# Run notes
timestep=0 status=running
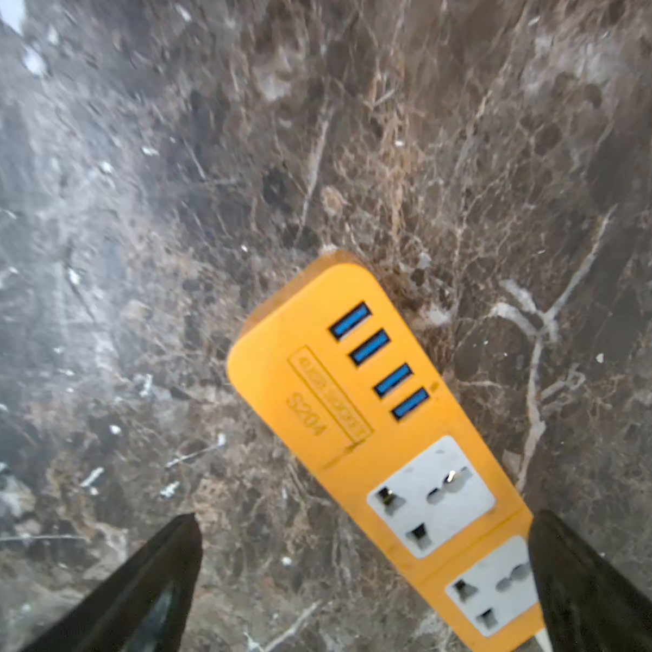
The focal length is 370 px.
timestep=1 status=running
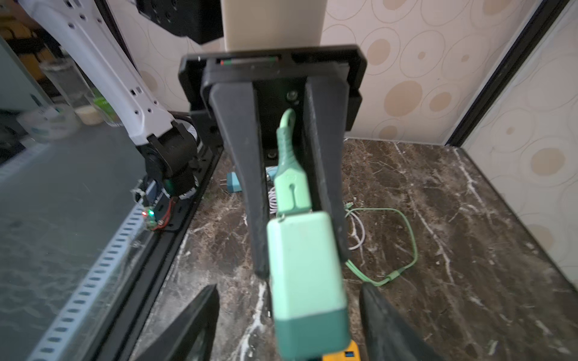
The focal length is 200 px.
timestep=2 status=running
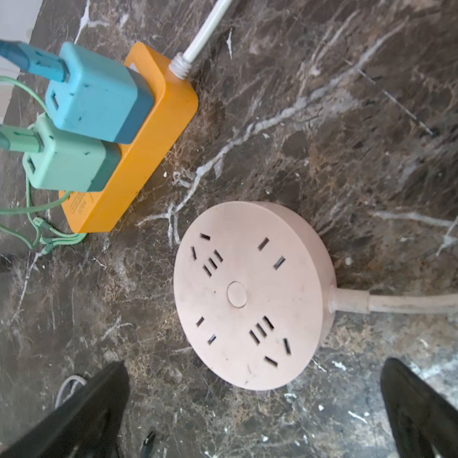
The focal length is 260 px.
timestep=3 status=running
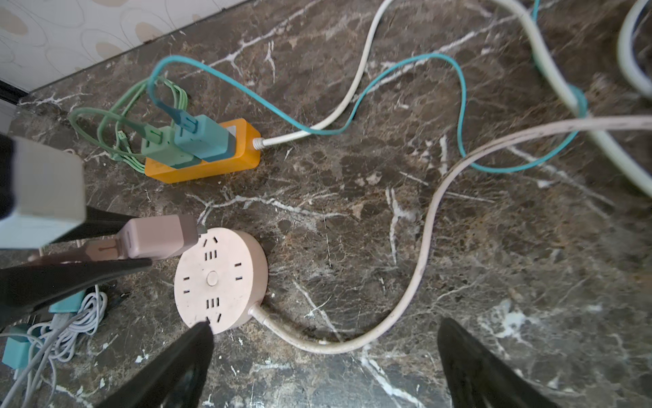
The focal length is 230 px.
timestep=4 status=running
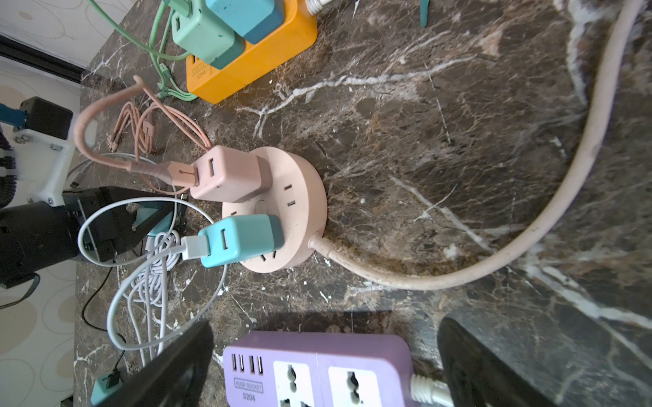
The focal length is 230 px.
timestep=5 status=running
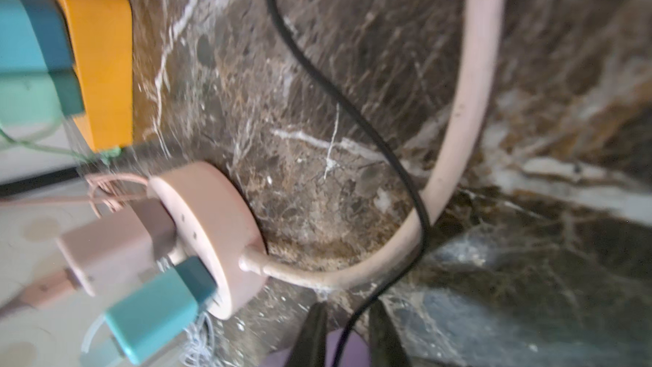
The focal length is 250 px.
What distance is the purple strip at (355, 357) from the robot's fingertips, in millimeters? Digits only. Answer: 48
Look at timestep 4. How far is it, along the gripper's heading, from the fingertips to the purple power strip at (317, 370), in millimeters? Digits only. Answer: 30
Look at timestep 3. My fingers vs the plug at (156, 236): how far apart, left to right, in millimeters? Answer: 127 to the left
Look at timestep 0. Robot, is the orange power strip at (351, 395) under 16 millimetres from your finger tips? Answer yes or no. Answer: No.
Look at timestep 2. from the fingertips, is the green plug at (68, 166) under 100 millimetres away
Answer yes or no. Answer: No.
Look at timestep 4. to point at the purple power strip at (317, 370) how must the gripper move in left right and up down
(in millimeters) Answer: 4 to the left, 82 down
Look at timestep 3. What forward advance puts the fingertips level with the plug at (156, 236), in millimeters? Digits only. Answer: 83
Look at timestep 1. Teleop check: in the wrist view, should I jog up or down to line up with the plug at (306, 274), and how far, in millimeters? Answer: 27 up
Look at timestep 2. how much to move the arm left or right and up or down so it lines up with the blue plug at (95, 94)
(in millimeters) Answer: 86 to the left, 84 up
